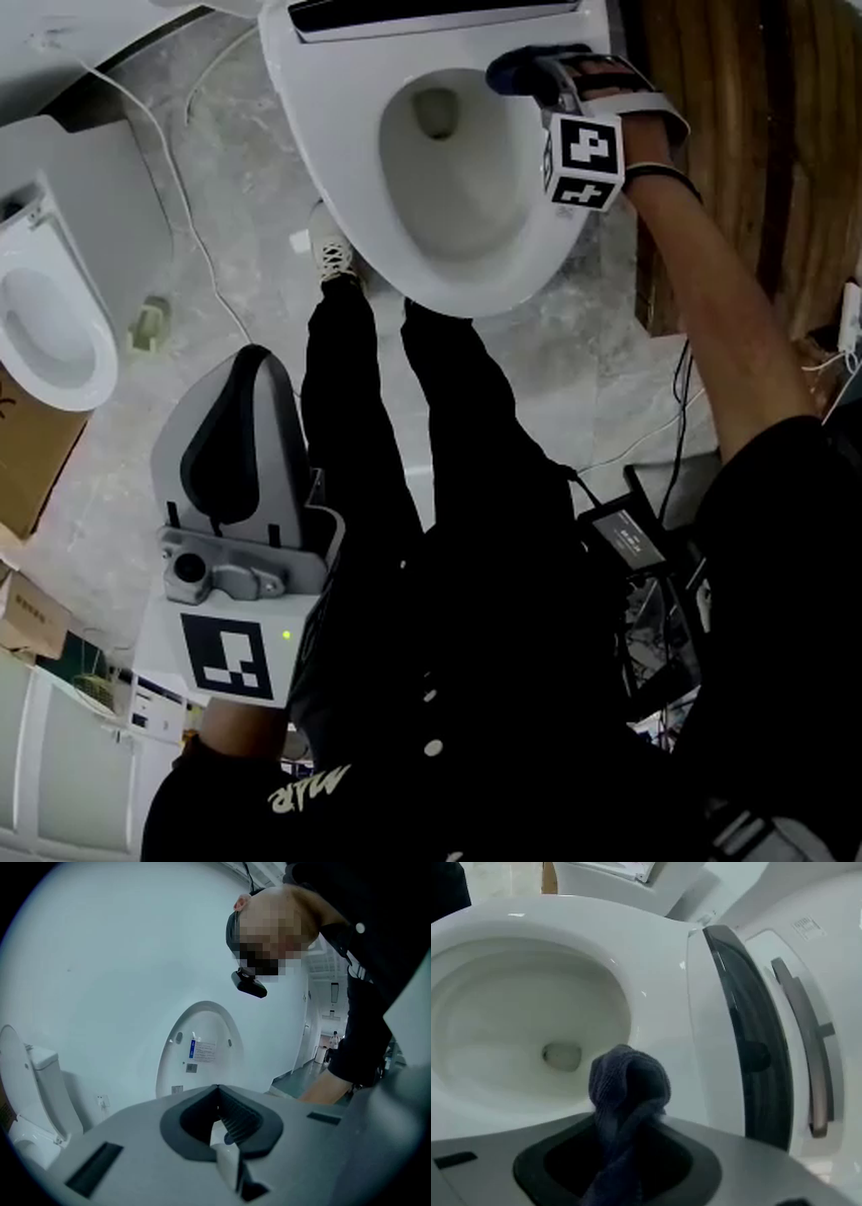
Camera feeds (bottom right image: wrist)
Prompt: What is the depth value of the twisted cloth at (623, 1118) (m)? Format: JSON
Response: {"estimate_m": 0.092}

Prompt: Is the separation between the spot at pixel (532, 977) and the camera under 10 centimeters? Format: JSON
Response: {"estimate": false}

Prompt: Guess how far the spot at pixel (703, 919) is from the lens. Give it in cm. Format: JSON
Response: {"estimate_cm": 52.1}

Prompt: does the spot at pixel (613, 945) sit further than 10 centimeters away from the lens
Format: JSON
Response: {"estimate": true}

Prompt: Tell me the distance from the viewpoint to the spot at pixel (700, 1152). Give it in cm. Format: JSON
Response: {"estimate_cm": 5.8}

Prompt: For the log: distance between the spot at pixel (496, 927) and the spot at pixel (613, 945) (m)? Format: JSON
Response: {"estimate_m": 0.164}

